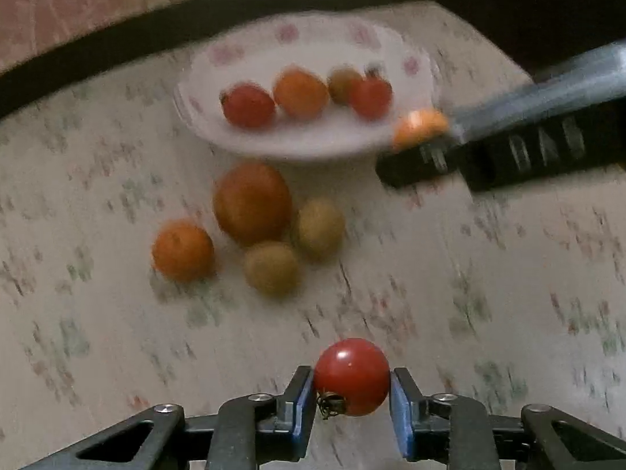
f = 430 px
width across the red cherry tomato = 2.7 cm
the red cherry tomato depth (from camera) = 14.4 cm
